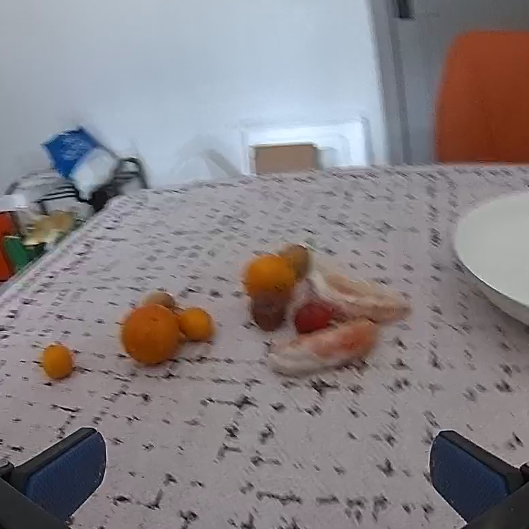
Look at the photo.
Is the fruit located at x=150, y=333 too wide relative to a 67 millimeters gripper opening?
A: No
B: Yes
A
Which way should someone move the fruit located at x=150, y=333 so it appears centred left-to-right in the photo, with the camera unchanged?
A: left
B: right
B
